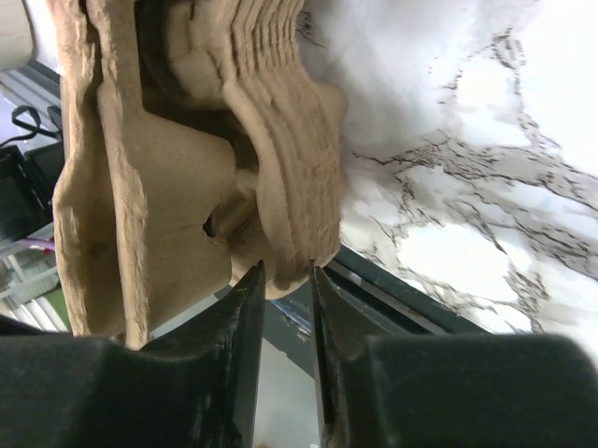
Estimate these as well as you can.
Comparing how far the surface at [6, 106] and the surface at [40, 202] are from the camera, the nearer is the surface at [40, 202].
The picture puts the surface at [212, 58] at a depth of 11.5 cm.
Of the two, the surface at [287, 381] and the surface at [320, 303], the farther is the surface at [287, 381].
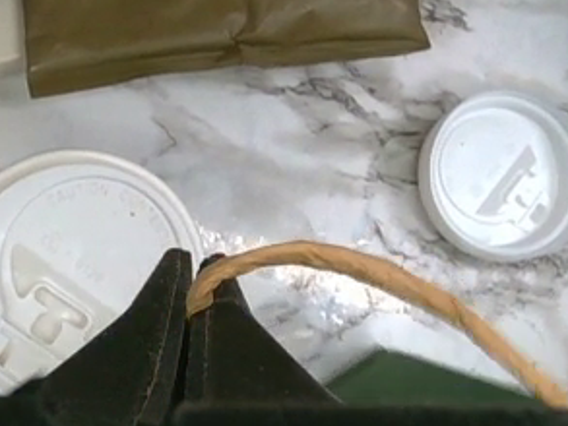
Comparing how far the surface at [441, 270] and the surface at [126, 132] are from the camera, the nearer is the surface at [126, 132].
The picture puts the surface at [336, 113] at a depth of 41.4 cm.
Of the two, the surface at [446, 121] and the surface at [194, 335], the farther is the surface at [446, 121].
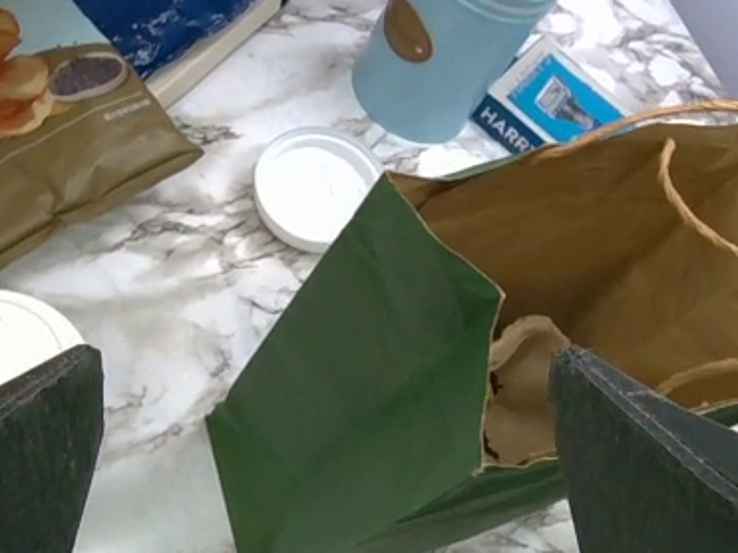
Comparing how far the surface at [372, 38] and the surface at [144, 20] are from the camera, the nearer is the surface at [144, 20].
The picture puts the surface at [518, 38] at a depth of 54.7 cm.
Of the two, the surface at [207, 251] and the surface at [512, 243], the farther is the surface at [207, 251].
